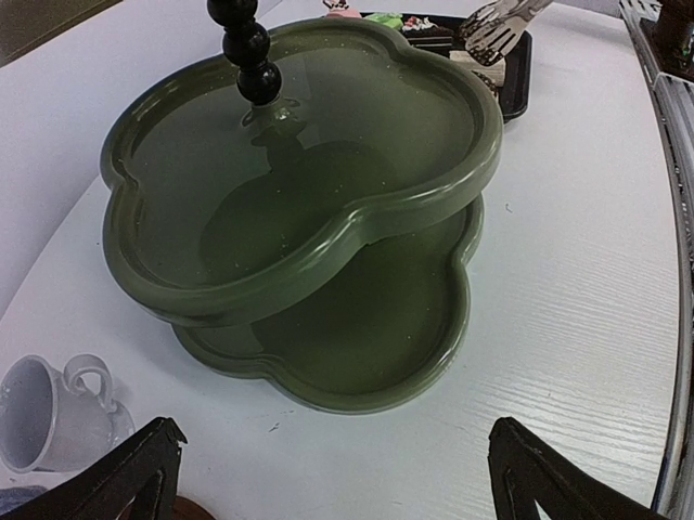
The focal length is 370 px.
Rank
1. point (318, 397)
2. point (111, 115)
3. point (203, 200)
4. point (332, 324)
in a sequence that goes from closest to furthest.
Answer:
1. point (203, 200)
2. point (318, 397)
3. point (332, 324)
4. point (111, 115)

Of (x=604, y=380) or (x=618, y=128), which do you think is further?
(x=618, y=128)

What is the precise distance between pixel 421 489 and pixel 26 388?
0.973 feet

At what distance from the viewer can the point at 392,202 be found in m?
0.140

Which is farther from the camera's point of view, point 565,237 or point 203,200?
point 565,237

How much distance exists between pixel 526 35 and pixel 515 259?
1.161 ft

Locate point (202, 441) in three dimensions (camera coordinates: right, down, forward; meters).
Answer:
(-0.101, 0.141, 0.241)

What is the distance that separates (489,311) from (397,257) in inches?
3.22

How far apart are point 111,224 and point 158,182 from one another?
0.126 feet

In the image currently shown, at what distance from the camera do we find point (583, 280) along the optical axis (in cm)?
24.4

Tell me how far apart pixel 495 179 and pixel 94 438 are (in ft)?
1.285

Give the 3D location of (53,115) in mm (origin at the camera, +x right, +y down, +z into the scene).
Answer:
(-396, -194, 387)

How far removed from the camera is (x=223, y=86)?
0.237 metres

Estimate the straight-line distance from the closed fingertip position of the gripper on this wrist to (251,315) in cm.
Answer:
6.2

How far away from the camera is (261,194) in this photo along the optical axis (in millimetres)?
170

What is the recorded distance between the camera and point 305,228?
15.4cm

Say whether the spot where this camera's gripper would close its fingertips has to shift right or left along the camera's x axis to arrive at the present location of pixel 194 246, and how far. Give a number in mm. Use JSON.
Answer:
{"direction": "left", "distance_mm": 64}

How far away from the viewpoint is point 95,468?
0.060 meters

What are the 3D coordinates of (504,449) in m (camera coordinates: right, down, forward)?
(0.046, 0.053, 0.084)

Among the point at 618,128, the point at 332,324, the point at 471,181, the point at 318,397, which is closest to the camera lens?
the point at 471,181

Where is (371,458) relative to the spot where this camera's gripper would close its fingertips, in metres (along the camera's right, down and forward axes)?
(0.023, 0.080, 0.121)

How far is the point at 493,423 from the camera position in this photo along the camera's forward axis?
0.691ft

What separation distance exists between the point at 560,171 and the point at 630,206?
0.254 ft

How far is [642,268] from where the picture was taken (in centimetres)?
23.4

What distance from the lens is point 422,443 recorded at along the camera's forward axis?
213 millimetres

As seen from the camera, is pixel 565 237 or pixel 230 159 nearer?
pixel 230 159

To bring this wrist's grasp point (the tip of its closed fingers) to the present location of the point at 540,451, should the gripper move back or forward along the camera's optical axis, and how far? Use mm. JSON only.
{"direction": "back", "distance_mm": 23}
